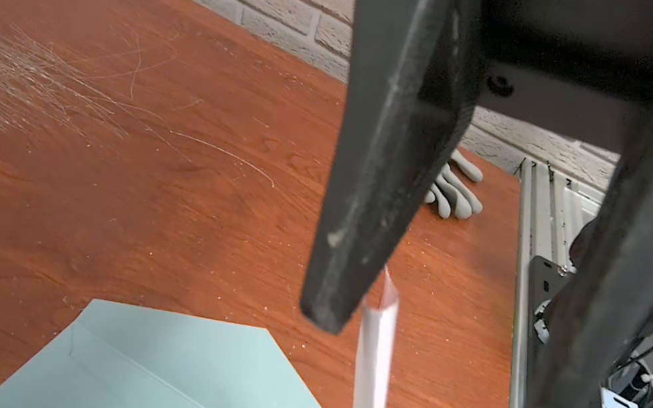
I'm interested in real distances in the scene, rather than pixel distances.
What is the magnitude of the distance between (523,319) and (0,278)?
0.44 meters

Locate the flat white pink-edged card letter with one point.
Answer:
(375, 379)

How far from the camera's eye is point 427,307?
414mm

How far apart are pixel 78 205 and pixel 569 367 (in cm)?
39.7

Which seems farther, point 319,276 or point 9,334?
point 9,334

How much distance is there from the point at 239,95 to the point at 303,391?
350mm

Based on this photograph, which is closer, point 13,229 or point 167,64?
point 13,229

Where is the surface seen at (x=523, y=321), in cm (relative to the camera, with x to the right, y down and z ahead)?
(20.1, 11.2, 43.4)

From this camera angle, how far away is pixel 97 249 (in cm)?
36.0

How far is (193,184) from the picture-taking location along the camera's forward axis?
1.429ft

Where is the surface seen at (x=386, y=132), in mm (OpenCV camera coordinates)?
(10, -11, 75)

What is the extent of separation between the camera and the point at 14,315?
31.1 centimetres

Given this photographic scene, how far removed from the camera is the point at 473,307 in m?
0.43

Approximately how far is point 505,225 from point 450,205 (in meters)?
0.09

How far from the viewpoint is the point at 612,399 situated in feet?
1.30

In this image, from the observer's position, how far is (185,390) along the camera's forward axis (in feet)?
1.00

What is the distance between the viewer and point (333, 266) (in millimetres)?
76

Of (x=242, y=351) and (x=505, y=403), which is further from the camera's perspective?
(x=505, y=403)
